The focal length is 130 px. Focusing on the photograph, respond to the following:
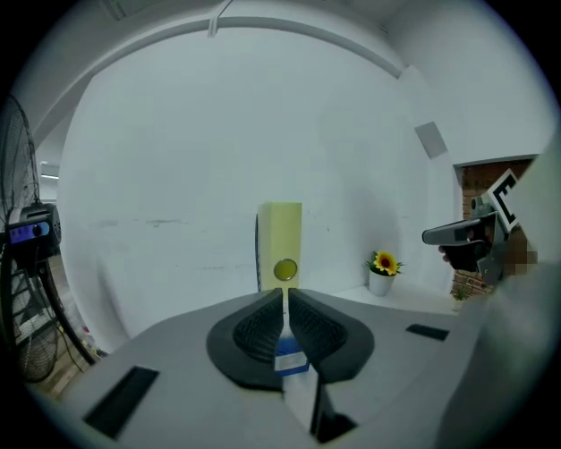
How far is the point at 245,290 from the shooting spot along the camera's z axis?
16.43 inches

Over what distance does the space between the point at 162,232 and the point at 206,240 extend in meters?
0.157

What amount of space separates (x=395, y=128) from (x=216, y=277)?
3.477 feet

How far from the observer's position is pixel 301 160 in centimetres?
41.6

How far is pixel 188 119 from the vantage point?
1.091 ft

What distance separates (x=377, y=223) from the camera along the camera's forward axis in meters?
0.497

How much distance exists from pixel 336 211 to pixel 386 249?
13.10 inches

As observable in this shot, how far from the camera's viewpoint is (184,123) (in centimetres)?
33.2

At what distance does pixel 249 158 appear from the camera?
386 mm

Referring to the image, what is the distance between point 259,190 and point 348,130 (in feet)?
1.419

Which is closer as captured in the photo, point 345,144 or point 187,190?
point 187,190

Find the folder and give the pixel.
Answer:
(280, 242)

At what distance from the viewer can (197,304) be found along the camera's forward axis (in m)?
0.392

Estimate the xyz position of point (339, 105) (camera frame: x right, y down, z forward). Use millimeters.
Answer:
(242, -496, 421)

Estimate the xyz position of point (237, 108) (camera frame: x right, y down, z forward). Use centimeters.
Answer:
(-14.6, -38.9, 35.9)

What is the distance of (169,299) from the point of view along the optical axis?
374 millimetres

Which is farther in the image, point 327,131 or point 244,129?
point 327,131
